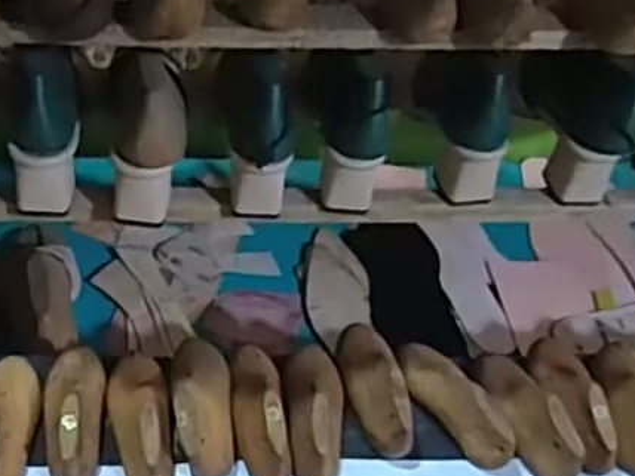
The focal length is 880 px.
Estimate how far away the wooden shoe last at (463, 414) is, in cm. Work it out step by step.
Opposite edges: (404, 344), (509, 462)
Real size ≈ 13.9 cm
Apparent size = sqrt((509 - 404)^2 + (462 - 344)^2) = 158 px
Depth = focal length * real size / apparent size = 880 * 13.9 / 158 = 77.4 cm
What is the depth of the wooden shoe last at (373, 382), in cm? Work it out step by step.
Opposite edges: (355, 324), (399, 458)
Real size ≈ 12.6 cm
Apparent size = sqrt((399 - 355)^2 + (458 - 324)^2) = 141 px
Depth = focal length * real size / apparent size = 880 * 12.6 / 141 = 78.6 cm
